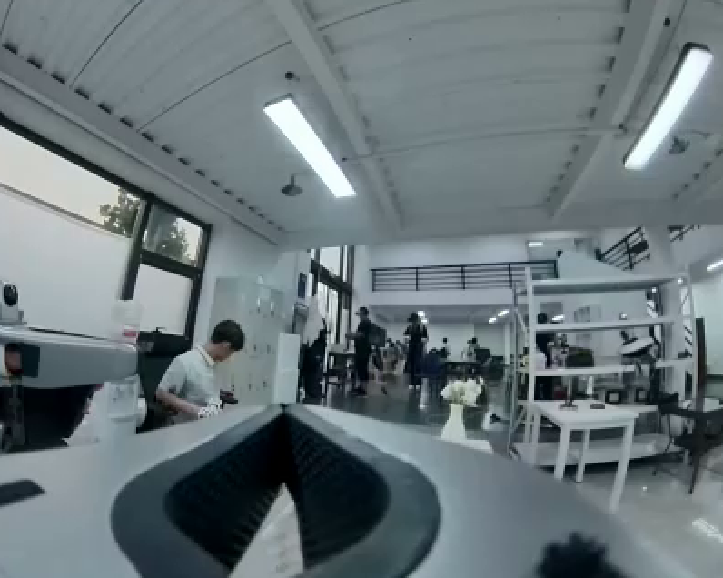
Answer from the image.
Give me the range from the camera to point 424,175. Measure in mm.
2755 millimetres, roughly.
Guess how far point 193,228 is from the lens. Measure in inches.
113.0 inches.
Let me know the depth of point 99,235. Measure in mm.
1769 millimetres from the camera.
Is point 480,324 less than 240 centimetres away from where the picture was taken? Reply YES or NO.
NO
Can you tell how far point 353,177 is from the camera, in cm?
275.5 centimetres, roughly.
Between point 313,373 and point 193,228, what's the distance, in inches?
Around 108.5 inches.
